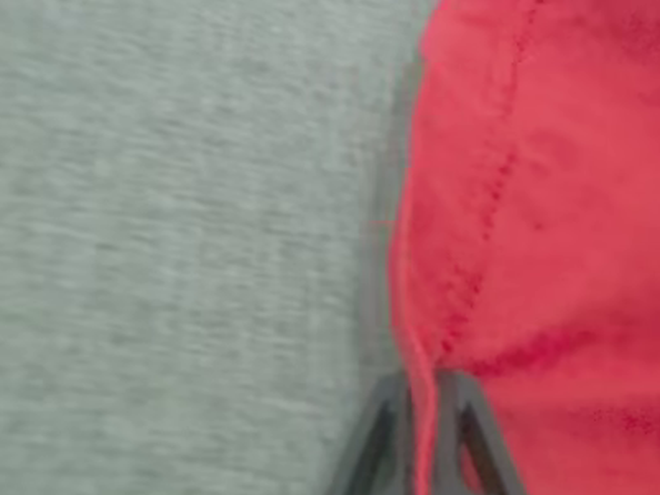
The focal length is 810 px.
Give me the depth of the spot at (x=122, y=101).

13.0 cm.

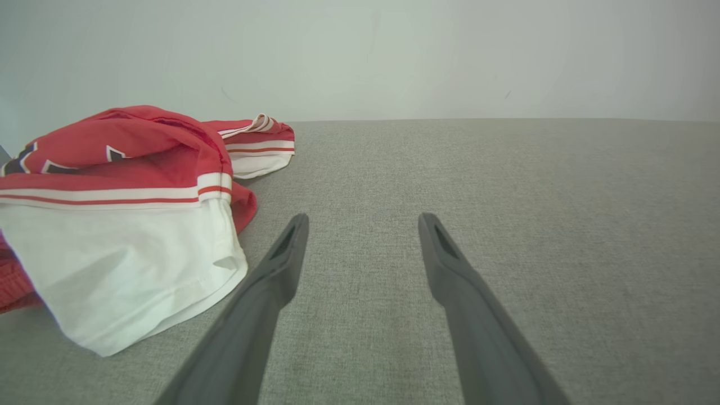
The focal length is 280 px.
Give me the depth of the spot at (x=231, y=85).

56.4 cm.

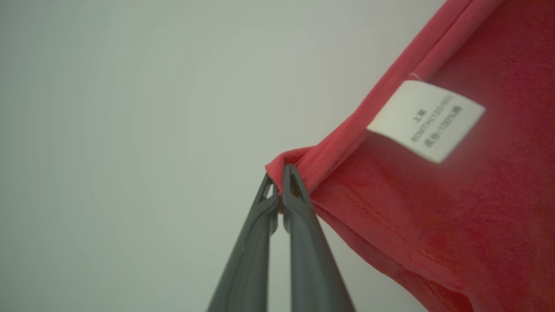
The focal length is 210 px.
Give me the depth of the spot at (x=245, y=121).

32.2 cm.

